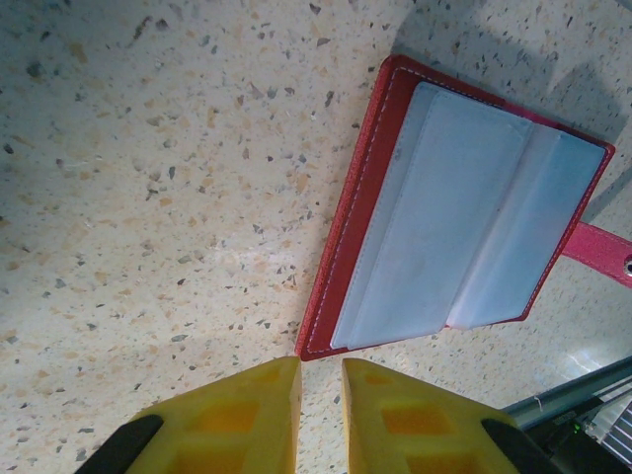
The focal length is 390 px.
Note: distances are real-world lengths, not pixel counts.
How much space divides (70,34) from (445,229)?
0.405 feet

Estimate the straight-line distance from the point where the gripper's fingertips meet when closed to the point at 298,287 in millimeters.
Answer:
42

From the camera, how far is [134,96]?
8.2 centimetres

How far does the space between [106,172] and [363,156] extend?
2.60 inches

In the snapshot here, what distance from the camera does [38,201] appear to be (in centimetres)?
8.1

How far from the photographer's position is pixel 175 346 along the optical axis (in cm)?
11.6

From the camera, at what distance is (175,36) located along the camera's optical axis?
80mm

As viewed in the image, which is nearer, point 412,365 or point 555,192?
point 555,192

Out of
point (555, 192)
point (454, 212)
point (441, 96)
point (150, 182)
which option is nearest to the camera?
point (150, 182)

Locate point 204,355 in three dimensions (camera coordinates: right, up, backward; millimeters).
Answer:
(-36, -38, -124)

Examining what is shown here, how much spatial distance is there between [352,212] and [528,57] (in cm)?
8.9

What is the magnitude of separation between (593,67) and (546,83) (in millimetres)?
31

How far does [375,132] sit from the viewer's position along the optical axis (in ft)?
0.358

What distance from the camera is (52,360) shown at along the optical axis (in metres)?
0.099

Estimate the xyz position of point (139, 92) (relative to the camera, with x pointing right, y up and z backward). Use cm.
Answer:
(-3.8, 3.1, -8.2)

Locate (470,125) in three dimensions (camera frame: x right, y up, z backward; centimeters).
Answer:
(5.0, 3.6, -12.4)

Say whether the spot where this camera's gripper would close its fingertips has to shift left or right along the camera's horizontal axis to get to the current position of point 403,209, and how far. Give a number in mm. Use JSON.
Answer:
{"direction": "right", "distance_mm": 27}

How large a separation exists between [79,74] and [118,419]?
0.099m

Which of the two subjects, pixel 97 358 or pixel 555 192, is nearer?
pixel 97 358

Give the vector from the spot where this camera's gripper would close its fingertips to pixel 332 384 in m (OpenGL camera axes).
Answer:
(0.006, -0.030, -0.074)

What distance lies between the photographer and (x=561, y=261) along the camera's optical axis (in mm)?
232

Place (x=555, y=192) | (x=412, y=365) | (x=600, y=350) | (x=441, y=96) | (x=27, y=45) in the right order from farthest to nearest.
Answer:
(x=600, y=350), (x=412, y=365), (x=555, y=192), (x=441, y=96), (x=27, y=45)

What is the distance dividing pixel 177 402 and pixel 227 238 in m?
0.050

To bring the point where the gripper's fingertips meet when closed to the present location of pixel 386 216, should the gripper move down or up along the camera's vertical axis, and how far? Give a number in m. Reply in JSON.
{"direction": "up", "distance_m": 0.041}

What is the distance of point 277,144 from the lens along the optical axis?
0.103m

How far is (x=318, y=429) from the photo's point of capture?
7.01 inches

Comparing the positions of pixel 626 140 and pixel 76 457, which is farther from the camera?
pixel 626 140
